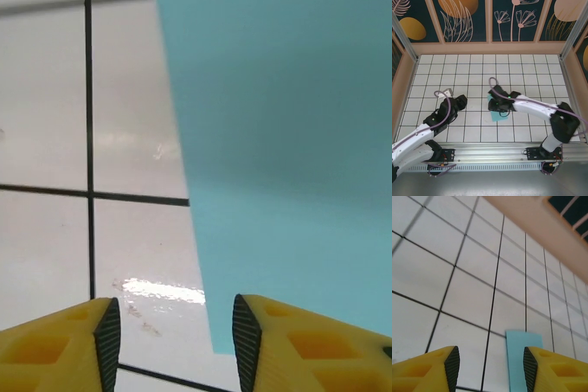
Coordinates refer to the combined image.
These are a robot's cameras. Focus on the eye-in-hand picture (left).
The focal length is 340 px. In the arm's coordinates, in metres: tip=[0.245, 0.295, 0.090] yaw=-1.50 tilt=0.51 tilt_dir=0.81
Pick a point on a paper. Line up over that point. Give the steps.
Paper: at (299, 150)
Spot straight below the gripper: (232, 243)
Gap right in the picture ≈ 0.030 m
Gap up in the picture ≈ 0.044 m
Picture right, in the arm's axes = (cos(yaw), sin(yaw)) = (cos(-1.50), sin(-1.50)) = (0.071, -0.997)
Picture up, in the arm's axes = (-sin(yaw), cos(yaw)) = (0.997, 0.071)
Move = gap right * picture right + gap up * picture up = 0.030 * (0.071, -0.997) + 0.044 * (0.997, 0.071) = (0.046, -0.027) m
New position = tip + move = (0.245, 0.295) + (0.046, -0.027) = (0.291, 0.268) m
Length of the move = sqrt(0.046^2 + (-0.027)^2) = 0.053 m
Lined up before moving (within 0.02 m)? 0.053 >= 0.02, so no
